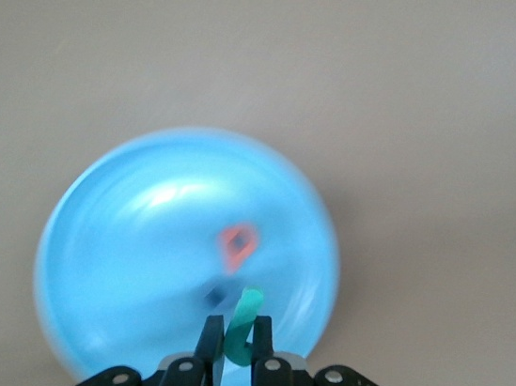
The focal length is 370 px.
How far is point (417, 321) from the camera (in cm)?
29.3
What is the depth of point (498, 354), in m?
0.30
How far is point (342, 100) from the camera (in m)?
0.27
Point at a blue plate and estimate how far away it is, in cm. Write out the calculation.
Location: (185, 218)
Opposite edges: (36, 270), (333, 230)
Size in the image = sqrt((333 - 36)^2 + (270 - 230)^2) = 300 px
Physical size: about 20.7 cm
Depth = focal length * physical size / size in the image = 370 * 20.7 / 300 = 25.5 cm
